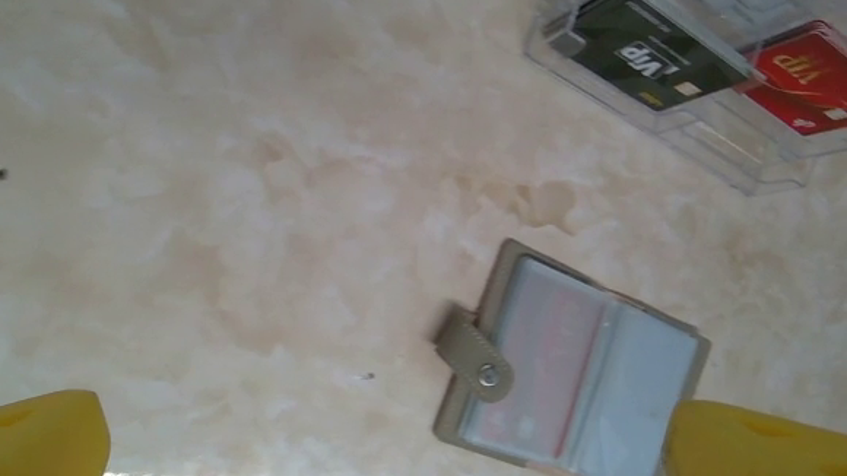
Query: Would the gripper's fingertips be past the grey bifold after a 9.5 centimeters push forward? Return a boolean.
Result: false
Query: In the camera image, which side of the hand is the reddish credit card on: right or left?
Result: right
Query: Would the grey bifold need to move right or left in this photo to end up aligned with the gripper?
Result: left
